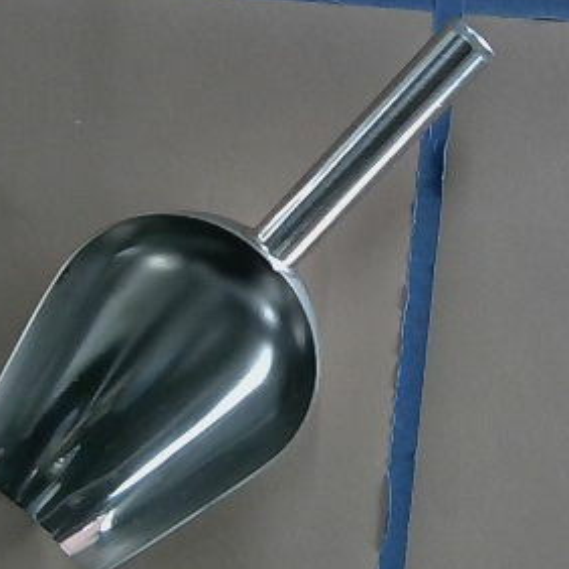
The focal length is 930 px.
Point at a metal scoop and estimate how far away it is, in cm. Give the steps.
Position in the image: (158, 380)
Edge pixels: (29, 514), (472, 30)
Span in pixels = √((472 − 29)² + (514 − 30)²) = 656 px
Actual span ≈ 23.5 cm
Distance = focal length × actual span / span in pixels = 930 × 23.5 / 656 = 33.3 cm
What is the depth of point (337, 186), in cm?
30.2
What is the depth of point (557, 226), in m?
0.343
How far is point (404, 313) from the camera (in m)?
0.349
